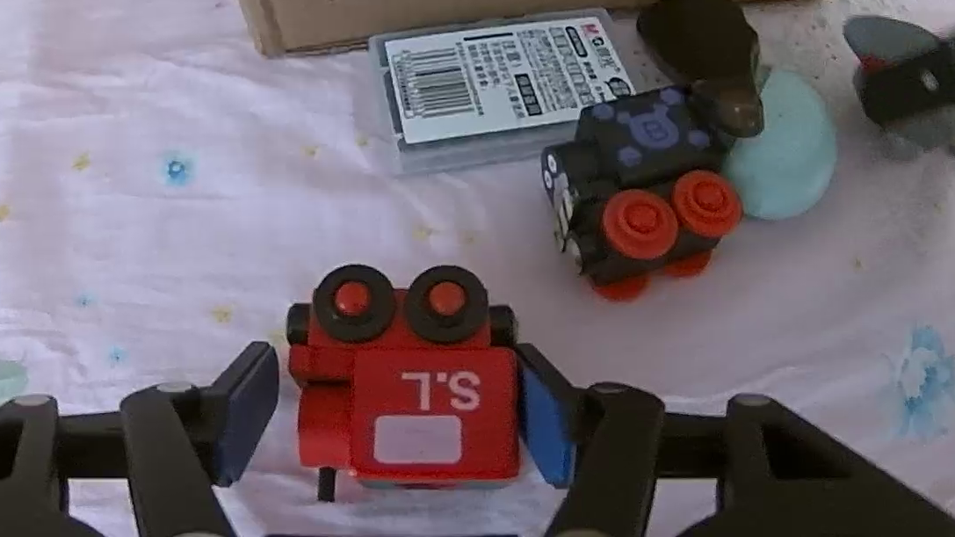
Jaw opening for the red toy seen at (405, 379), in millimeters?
Close to 47 millimetres.

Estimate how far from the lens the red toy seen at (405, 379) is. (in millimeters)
It's roughly 131 millimetres from the lens.

